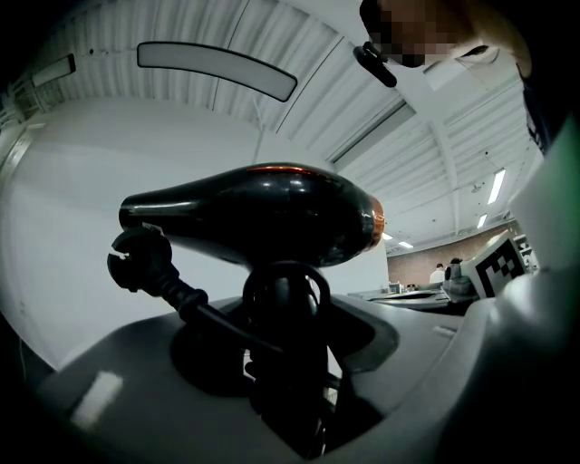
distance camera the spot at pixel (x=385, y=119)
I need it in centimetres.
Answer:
It's 102 centimetres away.
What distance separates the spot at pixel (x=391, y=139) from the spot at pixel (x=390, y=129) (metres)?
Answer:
About 0.15 metres, straight-line.
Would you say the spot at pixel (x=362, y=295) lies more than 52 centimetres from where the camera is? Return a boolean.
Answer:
True
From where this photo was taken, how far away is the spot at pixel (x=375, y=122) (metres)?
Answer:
It's about 1.09 metres away.
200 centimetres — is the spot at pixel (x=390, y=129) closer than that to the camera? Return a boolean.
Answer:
True
